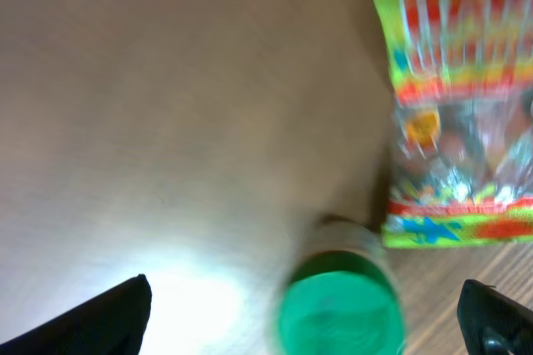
In relation to the round container near (x=341, y=317), is the packet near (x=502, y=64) right or left in the image? Answer: Right
Should the round container near (x=341, y=317) go down or up in the frame in order to reach the packet? Answer: Up
